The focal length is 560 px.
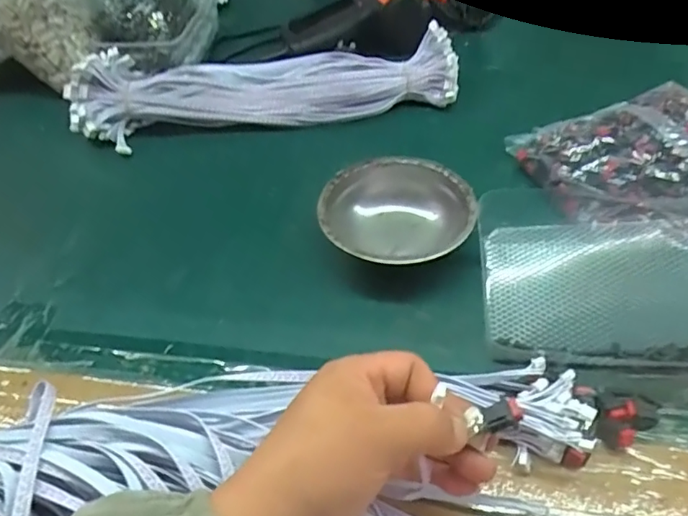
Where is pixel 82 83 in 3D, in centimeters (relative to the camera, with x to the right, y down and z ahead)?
(-26.9, -17.9, 57.4)

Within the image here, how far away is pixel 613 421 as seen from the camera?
0.35m

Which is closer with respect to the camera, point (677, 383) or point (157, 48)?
point (677, 383)

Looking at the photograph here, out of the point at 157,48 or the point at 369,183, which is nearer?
the point at 369,183

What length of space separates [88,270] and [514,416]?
1.196 feet

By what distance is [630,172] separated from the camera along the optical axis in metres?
0.47

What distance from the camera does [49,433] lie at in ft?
1.04

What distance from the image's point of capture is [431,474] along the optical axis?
302 millimetres

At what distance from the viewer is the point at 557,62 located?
761 mm

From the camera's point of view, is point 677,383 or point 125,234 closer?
point 677,383

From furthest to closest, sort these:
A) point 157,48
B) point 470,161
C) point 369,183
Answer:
1. point 157,48
2. point 470,161
3. point 369,183

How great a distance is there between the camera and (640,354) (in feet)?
1.27

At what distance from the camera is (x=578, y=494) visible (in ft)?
1.09

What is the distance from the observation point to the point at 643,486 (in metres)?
0.33

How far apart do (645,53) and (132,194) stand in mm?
720

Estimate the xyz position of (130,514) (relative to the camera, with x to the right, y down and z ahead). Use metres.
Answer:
(-0.097, 0.116, 0.252)

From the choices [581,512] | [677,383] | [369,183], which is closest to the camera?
[581,512]

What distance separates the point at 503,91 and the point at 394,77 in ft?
0.48

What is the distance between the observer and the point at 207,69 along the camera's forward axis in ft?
1.96

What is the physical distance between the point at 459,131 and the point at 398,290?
9.61 inches

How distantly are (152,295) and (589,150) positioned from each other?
1.295ft

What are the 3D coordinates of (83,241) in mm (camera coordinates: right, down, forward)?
(-228, -14, 488)

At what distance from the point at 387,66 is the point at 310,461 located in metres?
0.47
